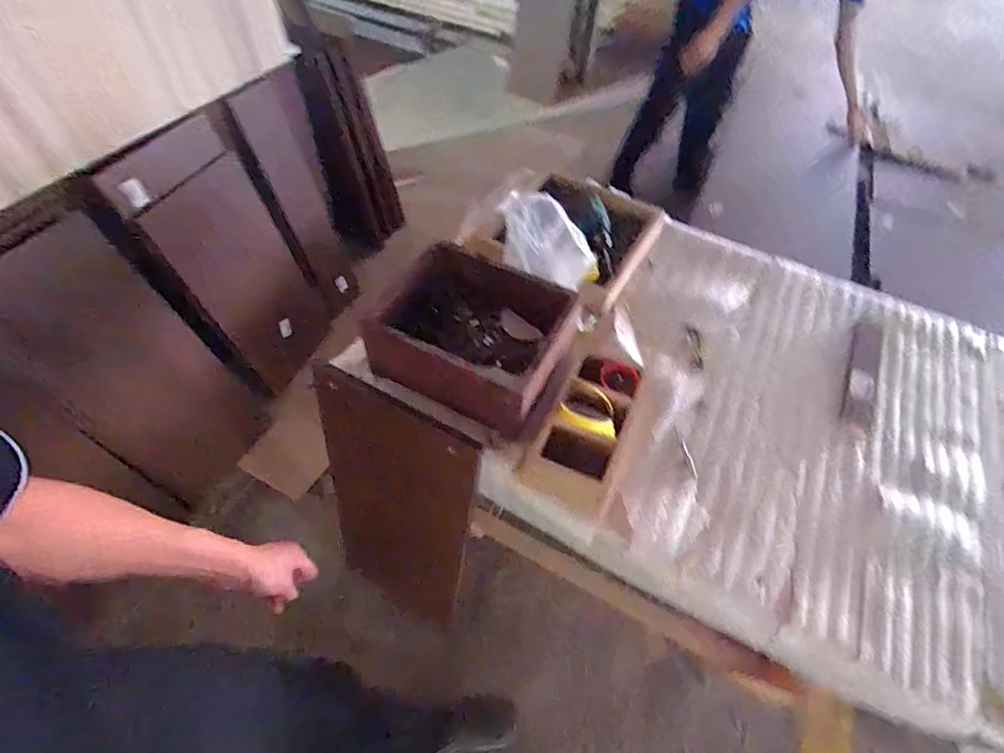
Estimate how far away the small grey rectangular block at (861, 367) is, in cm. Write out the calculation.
Opposite edges: (869, 320), (856, 425)
Real span ≈ 21.7 cm
Span in the image = √((869 - 856)² + (425 - 320)²) = 106 px
Focal length ≈ 500 px
Depth = focal length · real span / span in the image = 500 · 21.7 / 106 = 102.4 cm
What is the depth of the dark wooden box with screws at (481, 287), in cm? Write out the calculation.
Opposite edges: (384, 295), (550, 375)
Real span ≈ 34.5 cm
Span in the image = √((550 - 384)² + (375 - 295)²) = 184 px
Depth = focal length · real span / span in the image = 500 · 34.5 / 184 = 93.8 cm
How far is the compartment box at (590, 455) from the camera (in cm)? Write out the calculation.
Opposite edges: (632, 365), (556, 501)
Real span ≈ 27.1 cm
Span in the image = √((632 - 556)² + (501 - 365)²) = 156 px
Depth = focal length · real span / span in the image = 500 · 27.1 / 156 = 86.9 cm
